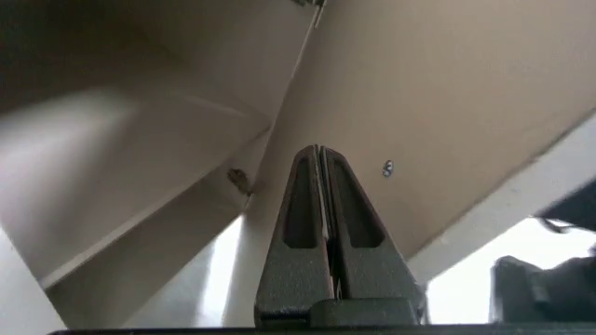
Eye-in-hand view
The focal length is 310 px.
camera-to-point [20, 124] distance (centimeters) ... 34.0
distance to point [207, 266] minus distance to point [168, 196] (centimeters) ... 32.4
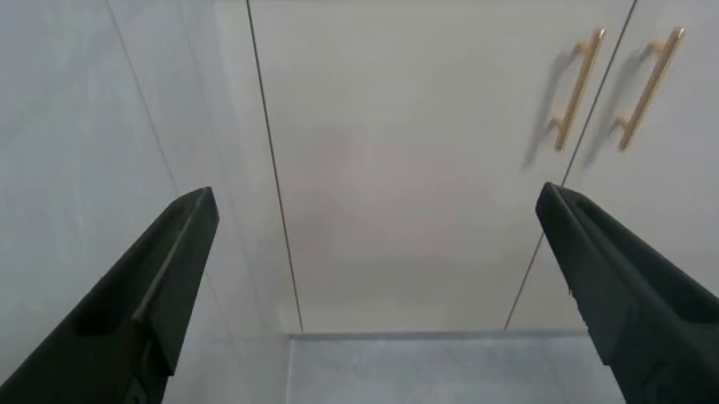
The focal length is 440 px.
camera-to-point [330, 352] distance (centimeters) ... 87.6
